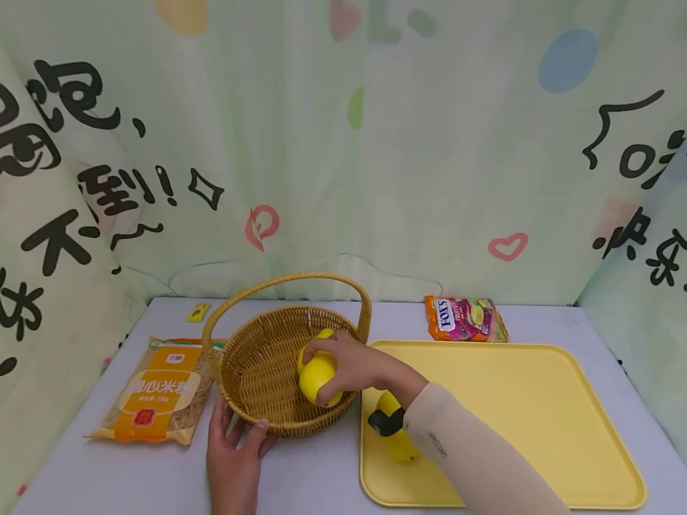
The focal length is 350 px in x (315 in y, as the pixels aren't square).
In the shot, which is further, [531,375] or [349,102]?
[531,375]

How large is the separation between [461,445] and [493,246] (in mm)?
445

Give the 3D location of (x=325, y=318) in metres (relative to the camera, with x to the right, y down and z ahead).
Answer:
(-0.035, 0.134, 0.697)

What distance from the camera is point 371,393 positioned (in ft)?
2.066

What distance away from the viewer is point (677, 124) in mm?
505

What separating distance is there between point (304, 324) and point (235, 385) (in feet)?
0.564

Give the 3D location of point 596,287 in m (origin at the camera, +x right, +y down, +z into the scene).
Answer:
(0.574, 0.076, 0.754)

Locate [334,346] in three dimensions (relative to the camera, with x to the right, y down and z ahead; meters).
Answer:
(-0.012, 0.152, 0.540)

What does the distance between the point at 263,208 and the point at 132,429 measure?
45.4cm

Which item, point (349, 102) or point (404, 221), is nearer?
point (349, 102)

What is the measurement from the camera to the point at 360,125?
551 millimetres

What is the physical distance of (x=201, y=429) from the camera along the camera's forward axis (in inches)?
22.89

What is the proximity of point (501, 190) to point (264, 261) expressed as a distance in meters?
0.494

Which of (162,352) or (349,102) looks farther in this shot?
(162,352)

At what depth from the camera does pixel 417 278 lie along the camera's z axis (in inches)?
30.64

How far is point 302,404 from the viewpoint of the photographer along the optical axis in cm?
61.1

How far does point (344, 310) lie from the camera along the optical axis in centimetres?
84.6

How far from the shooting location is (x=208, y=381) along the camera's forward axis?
2.109 feet

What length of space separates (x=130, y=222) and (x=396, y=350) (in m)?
0.580

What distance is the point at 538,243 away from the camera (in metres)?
0.702

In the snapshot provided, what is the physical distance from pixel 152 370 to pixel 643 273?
94.0 centimetres
